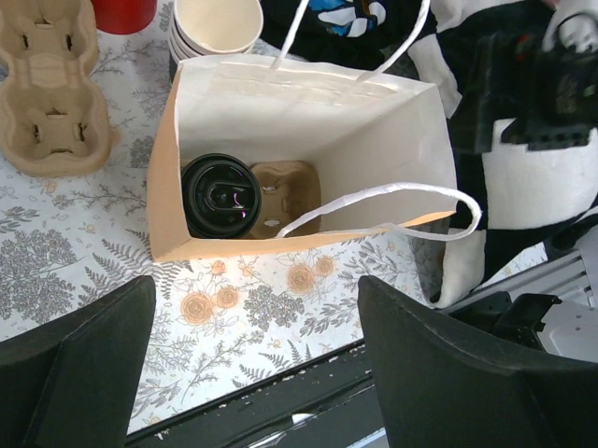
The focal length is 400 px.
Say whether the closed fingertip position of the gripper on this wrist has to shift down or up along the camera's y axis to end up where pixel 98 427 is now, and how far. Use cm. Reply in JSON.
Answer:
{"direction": "down", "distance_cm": 2.9}

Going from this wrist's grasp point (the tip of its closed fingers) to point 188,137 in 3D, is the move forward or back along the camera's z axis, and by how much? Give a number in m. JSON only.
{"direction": "forward", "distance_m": 0.240}

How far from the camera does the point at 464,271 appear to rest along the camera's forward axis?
1.913 ft

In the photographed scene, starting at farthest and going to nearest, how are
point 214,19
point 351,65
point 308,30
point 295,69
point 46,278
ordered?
point 351,65 → point 308,30 → point 46,278 → point 214,19 → point 295,69

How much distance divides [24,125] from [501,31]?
586 millimetres

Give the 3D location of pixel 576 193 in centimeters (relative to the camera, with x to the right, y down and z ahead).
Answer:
(35.8, -3.9, 54.8)

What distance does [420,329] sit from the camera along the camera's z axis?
9.4cm

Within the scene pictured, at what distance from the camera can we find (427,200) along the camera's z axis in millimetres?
344

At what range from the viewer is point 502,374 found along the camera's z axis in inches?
2.49

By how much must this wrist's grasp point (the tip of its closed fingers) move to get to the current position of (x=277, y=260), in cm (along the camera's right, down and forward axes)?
(-1.6, 3.0, 39.9)

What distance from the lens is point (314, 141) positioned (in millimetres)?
447

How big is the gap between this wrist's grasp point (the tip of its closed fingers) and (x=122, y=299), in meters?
0.052

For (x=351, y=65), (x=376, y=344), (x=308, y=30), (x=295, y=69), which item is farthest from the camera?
(x=351, y=65)

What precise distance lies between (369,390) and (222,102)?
1.473ft

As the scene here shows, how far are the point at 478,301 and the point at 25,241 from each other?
65.7 centimetres

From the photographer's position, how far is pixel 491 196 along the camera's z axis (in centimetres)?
56.1

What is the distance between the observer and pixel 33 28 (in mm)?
424

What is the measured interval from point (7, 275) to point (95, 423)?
41.8cm

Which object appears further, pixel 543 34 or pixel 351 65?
pixel 351 65

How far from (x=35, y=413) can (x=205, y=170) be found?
327 mm

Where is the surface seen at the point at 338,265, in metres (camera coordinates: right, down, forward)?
(0.056, 0.060, 0.586)

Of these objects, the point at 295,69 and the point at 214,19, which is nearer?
the point at 295,69

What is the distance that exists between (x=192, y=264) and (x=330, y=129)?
0.777 ft

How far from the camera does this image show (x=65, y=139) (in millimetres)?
428

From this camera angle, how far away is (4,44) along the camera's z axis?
0.385 m

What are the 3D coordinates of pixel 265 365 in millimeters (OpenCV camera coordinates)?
(-44, 184, 519)

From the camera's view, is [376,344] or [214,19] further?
[214,19]
